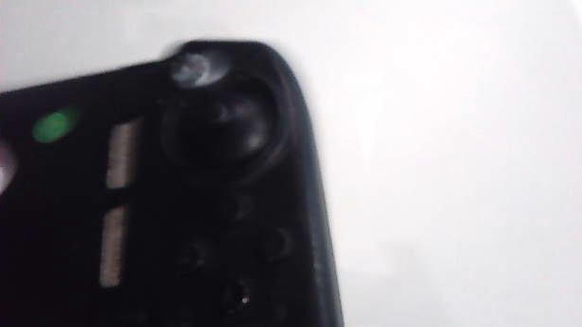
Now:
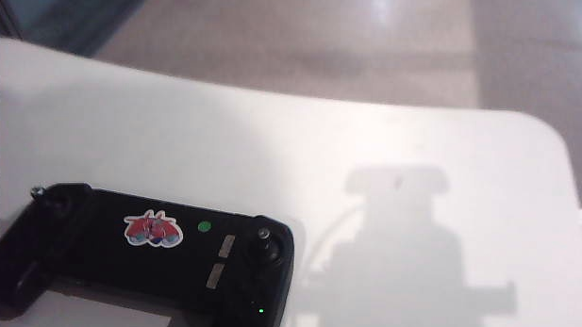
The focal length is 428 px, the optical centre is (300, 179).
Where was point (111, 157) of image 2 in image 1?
out of view
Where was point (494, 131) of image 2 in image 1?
out of view
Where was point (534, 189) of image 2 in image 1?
out of view
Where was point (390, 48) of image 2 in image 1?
out of view
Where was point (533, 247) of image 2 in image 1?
out of view
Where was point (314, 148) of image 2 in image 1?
out of view
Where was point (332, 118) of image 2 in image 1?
out of view
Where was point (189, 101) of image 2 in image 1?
out of view
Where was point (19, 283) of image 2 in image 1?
out of view
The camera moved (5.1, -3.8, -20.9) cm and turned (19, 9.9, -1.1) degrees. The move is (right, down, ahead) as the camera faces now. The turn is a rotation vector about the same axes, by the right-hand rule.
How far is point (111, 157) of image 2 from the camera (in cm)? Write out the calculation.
In image 1: out of view, so can't triangulate
Depth ≈ 42.6 cm
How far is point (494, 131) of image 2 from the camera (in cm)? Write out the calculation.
In image 1: out of view, so can't triangulate
Depth ≈ 45.1 cm
